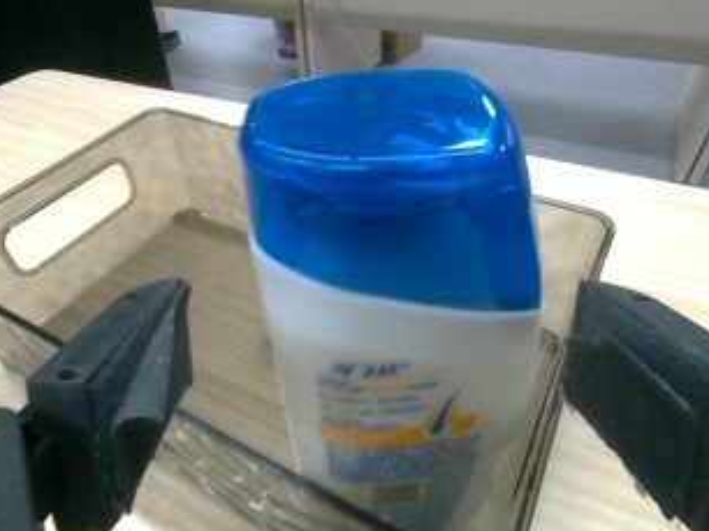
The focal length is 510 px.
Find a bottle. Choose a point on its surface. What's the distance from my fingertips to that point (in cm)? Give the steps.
Where the fingertips would meet: pixel (370, 300), depth ≈ 11.2 cm
Bottle: pixel (395, 249), depth ≈ 7.7 cm
Forward = object depth − fingertip depth = 7.7 − 11.2 = -3.5 cm
Right of the fingertips ≈ 0.1 cm
Down from the fingertips ≈ -1.0 cm
Distance = √(forward² + right² + down²) = √((-3.5)² + 0.1² + (-1.0)²) = 3.6 cm
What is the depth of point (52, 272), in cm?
27.8
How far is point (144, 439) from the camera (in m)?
0.079
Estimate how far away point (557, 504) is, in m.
0.195
